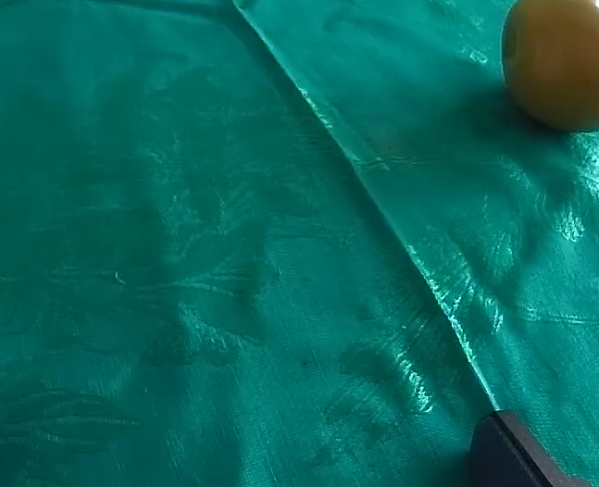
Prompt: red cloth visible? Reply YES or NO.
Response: NO

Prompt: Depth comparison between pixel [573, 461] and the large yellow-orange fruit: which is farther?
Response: the large yellow-orange fruit

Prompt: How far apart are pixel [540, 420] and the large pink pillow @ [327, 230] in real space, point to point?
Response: not visible

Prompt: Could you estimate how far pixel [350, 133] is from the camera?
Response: 169 mm

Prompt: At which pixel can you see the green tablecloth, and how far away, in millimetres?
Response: [70, 215], 140 mm

